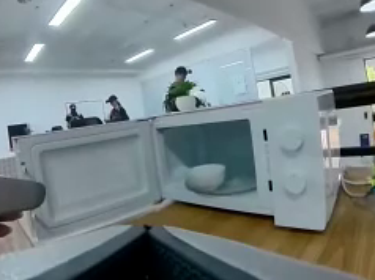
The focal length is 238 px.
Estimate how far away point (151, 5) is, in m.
4.489
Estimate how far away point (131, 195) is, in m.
0.625
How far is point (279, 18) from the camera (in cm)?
347.2
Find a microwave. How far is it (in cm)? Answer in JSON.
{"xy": [282, 155], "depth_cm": 39.4}
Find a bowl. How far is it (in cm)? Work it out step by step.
Position in the image: (209, 178)
Endpoints: (185, 178), (224, 178)
Size in pixels = 224 − 185 = 39 px
Actual size ≈ 10.2 cm
Distance from the camera = focal length × actual size ÷ size in pixels = 238 × 10.2 ÷ 39 = 62.2 cm
